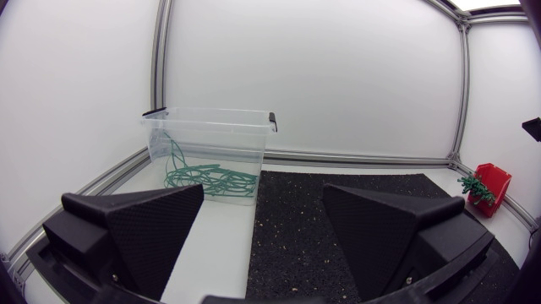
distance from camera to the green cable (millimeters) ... 362
